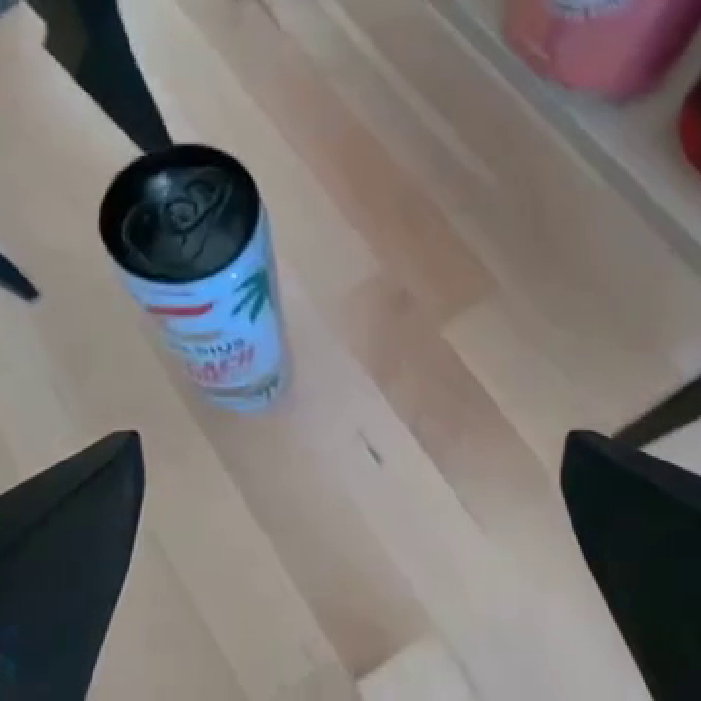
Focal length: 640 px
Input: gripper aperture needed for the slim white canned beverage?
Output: 1.9 inches
